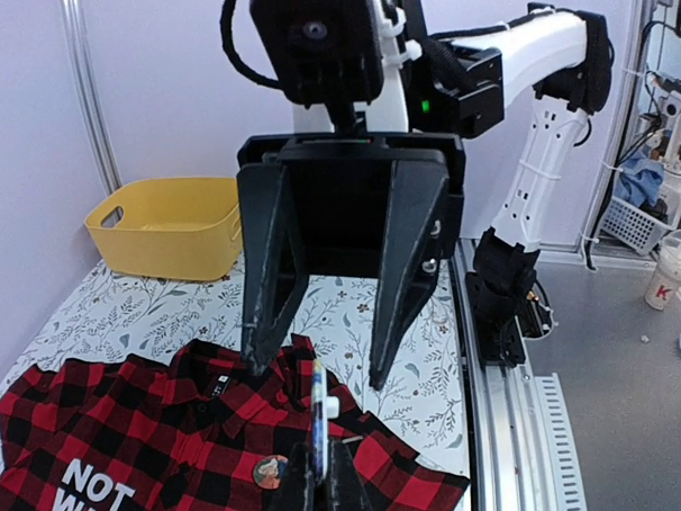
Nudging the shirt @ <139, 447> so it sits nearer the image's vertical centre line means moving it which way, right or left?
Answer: Right
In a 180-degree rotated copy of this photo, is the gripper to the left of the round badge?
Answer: Yes
